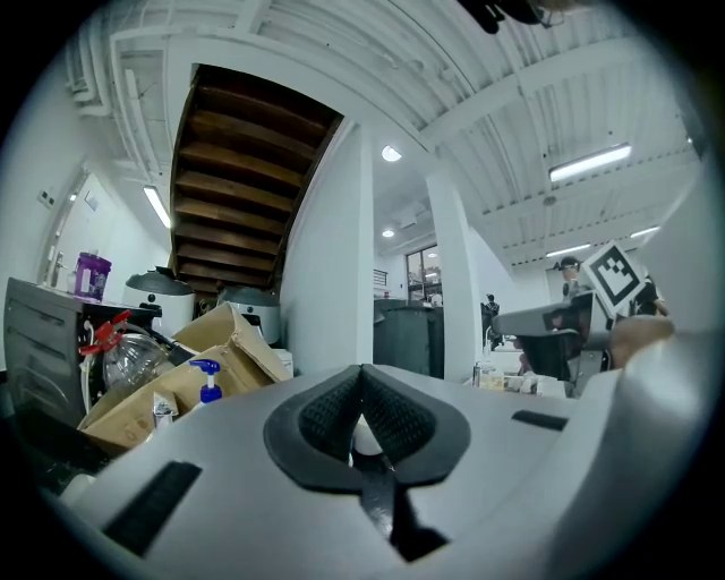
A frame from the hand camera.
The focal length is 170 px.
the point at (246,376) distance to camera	264 mm
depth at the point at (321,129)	1095 mm
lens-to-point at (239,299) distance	1096 mm
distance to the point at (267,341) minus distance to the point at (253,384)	881 mm
